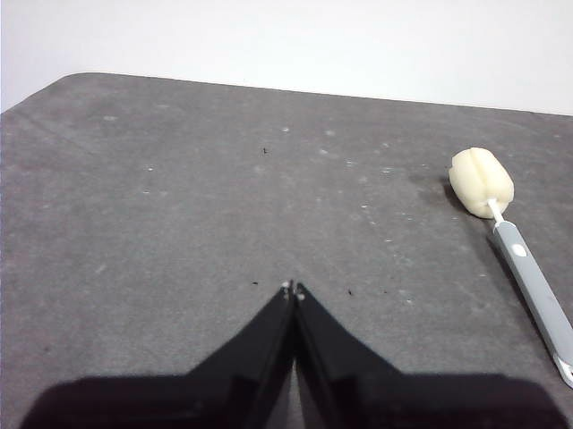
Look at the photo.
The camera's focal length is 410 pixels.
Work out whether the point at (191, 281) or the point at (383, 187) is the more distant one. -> The point at (383, 187).
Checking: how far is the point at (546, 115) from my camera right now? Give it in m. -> Approx. 0.769 m.
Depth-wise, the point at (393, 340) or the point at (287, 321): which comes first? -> The point at (287, 321).
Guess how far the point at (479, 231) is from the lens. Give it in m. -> Approx. 0.401 m.
